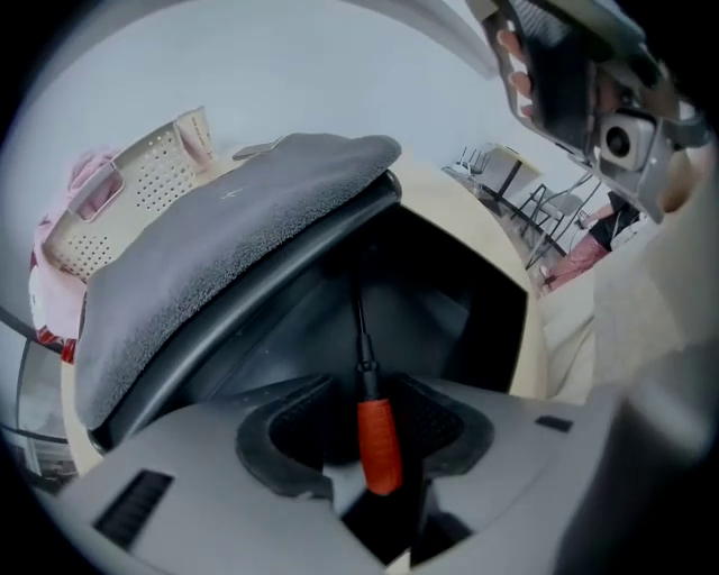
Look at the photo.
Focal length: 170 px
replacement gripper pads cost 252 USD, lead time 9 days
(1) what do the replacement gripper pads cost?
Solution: The replacement gripper pads cost 252 USD.
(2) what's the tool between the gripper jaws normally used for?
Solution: Turning screws
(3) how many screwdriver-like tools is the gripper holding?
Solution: Just one
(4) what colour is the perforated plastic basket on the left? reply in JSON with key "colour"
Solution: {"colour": "beige"}
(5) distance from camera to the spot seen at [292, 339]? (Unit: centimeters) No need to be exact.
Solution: Looks like 11 cm.
